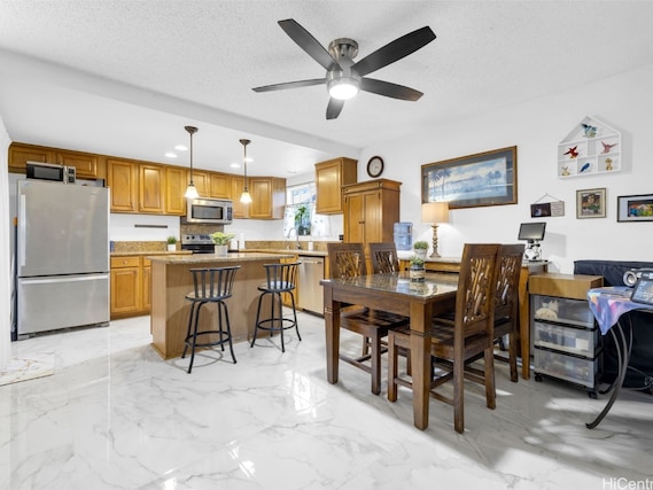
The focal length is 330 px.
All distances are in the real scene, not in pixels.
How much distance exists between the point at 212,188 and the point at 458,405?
491 cm

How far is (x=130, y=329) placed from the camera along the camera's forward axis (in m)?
3.94

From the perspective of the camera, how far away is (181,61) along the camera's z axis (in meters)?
2.45

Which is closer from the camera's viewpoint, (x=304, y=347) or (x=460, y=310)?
(x=460, y=310)

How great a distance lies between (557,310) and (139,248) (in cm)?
528

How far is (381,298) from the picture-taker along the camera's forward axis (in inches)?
84.1

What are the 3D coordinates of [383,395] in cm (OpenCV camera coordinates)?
(40, 105, 231)

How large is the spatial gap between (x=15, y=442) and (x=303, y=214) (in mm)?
4484

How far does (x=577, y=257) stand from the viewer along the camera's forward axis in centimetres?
283

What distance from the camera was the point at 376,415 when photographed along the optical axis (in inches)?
80.3

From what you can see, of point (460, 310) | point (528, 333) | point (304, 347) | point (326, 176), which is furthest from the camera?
point (326, 176)

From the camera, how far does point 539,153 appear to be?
306 centimetres

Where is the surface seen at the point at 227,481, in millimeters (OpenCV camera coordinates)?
(-443, 1065, 1498)

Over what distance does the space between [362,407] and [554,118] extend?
296 centimetres

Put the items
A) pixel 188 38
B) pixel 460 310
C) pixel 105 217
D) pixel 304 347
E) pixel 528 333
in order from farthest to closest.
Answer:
pixel 105 217
pixel 304 347
pixel 528 333
pixel 188 38
pixel 460 310

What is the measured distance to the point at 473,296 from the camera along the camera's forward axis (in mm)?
1967

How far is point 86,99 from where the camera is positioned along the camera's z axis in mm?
2777

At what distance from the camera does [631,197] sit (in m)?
2.56

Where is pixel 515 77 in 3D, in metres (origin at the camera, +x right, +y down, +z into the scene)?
(1.54, -1.36, 2.69)

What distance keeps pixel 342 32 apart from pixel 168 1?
1.02m

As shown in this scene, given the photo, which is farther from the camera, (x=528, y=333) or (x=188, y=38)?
(x=528, y=333)

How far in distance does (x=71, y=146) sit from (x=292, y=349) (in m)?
3.71

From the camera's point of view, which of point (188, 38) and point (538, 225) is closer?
point (188, 38)
